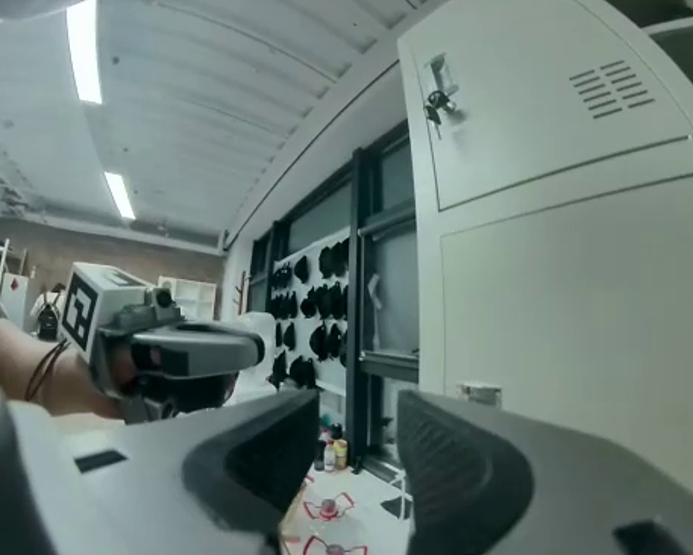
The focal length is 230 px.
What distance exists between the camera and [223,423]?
0.064m

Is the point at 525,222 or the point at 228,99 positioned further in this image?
the point at 228,99

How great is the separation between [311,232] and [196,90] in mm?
1630

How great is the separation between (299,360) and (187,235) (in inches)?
137.70

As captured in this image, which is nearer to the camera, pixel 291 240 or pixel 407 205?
pixel 407 205

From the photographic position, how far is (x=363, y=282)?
1.393m

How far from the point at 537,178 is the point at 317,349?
173.0cm

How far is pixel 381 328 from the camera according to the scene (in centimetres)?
132.0

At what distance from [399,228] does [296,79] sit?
50.60 inches

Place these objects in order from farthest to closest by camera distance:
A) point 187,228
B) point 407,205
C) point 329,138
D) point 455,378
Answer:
point 187,228 → point 329,138 → point 407,205 → point 455,378

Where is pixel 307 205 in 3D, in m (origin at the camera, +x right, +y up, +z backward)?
(-0.432, 0.786, -2.424)

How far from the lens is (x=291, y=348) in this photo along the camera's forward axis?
7.260 ft

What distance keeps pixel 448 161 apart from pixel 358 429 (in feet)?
4.969

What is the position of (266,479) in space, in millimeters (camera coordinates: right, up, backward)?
(-30, -75, -66)

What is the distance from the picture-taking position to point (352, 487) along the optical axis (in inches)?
38.11

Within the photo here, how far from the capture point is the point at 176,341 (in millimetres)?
152

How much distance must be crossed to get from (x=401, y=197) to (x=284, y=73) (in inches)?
47.22

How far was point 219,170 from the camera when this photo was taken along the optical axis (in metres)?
2.298

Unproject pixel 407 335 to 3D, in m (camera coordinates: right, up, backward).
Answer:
(0.318, -0.308, -1.158)

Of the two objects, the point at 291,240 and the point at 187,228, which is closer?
the point at 291,240

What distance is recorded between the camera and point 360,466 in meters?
1.183

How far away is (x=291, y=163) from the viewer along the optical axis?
1914mm

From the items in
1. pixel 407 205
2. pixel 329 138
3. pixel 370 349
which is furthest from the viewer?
pixel 329 138
